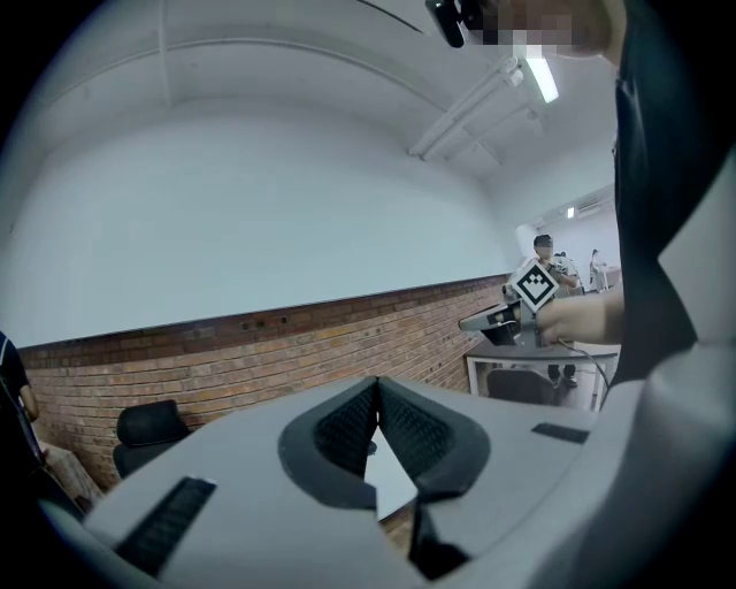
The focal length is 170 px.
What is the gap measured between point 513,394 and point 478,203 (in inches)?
97.02

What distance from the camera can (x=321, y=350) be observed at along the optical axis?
35.55 inches

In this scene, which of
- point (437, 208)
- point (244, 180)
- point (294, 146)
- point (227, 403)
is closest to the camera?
point (227, 403)

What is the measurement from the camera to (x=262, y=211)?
73.3cm

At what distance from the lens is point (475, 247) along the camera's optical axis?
5.632 ft

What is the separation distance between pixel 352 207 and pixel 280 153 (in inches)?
22.65

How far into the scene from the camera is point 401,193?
4.135 feet

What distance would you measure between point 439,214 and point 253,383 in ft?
6.13

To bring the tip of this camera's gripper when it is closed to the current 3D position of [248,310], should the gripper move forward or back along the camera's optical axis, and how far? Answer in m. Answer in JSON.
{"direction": "forward", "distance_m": 0.536}

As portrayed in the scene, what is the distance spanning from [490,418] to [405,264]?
1114 mm

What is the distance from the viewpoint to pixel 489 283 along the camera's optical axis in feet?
6.63

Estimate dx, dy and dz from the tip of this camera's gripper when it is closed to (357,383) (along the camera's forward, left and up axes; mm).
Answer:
(-14, 15, 0)

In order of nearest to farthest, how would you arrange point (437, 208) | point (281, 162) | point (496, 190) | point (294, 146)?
point (281, 162)
point (294, 146)
point (437, 208)
point (496, 190)

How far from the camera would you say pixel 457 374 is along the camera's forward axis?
55.08 inches

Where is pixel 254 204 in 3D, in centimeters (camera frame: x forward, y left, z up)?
(71.7, 57.1, 44.5)

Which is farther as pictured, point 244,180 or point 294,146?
point 294,146

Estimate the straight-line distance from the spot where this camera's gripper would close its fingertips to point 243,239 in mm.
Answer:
864

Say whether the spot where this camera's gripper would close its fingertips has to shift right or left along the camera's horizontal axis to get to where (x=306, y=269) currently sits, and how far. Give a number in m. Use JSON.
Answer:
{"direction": "left", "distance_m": 0.311}

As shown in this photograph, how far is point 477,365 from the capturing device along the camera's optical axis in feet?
4.76

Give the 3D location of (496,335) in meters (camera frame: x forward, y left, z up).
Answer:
(0.307, -0.261, -0.086)

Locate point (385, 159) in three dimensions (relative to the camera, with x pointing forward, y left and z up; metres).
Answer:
(1.269, -0.138, 1.152)

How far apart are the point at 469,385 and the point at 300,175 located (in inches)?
87.34

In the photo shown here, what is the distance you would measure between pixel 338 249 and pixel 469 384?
1.72 meters

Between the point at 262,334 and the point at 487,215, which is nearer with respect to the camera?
the point at 262,334

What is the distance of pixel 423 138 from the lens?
1.32 metres

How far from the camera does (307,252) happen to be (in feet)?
2.68

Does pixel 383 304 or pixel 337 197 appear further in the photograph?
pixel 383 304
